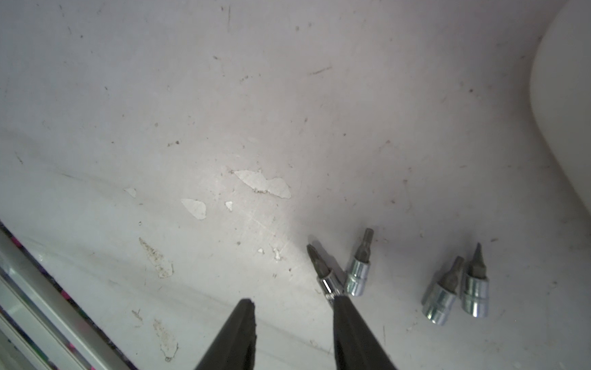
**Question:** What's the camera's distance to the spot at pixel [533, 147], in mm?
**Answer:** 109mm

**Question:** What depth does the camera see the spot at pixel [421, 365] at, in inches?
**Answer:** 5.4in

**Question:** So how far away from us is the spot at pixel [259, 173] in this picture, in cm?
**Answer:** 13.2cm

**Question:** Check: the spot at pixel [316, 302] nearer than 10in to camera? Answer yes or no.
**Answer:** yes

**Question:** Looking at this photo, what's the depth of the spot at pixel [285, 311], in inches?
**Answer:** 5.7in

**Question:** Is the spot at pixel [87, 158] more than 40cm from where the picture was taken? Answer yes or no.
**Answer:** no

